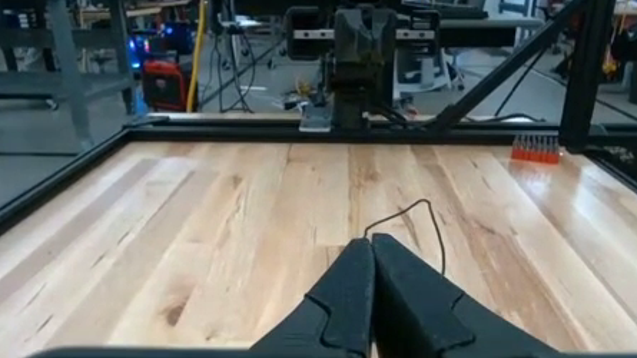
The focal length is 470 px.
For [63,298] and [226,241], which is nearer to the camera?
[63,298]

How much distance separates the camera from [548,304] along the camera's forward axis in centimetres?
37.8

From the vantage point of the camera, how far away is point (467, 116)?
0.792m

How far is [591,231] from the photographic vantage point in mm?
480

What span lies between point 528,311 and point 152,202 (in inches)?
16.73

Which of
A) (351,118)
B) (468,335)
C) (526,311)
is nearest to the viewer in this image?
(468,335)

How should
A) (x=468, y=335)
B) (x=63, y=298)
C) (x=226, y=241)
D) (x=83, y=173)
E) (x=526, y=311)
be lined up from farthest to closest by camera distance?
(x=83, y=173), (x=226, y=241), (x=63, y=298), (x=526, y=311), (x=468, y=335)

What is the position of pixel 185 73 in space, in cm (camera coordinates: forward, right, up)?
(353.5, -100.5, 79.9)

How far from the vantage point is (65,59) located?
265.6 centimetres

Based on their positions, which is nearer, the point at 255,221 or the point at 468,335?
the point at 468,335

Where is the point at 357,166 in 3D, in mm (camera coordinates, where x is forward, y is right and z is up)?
(646, 54, 17)

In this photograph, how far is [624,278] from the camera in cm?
40.5

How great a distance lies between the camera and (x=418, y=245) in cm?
46.3

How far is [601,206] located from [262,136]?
0.487m

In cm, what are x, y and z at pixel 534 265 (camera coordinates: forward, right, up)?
(42.5, 20.2, -8.1)

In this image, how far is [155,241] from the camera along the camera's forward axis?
0.485 meters

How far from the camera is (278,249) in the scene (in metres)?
0.464

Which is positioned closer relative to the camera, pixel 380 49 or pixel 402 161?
pixel 380 49

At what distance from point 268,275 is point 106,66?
3.412 m

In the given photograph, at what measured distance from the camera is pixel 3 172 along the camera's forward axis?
263.7 centimetres

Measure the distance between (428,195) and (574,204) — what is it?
17.4 cm

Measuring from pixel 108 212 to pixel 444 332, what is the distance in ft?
1.796

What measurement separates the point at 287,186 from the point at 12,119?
147.41 inches
